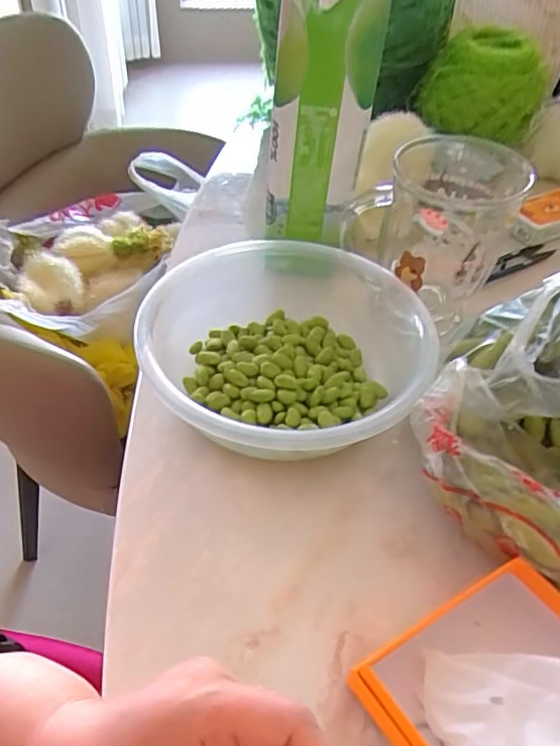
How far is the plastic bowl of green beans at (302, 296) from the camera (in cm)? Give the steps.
Opposite edges: (134, 348), (439, 348)
Actual size ≈ 21.3 cm
Apparent size = 439 − 134 = 305 px
Focal length ≈ 590 px
Depth = focal length × actual size ÷ apparent size = 590 × 21.3 ÷ 305 = 41.2 cm
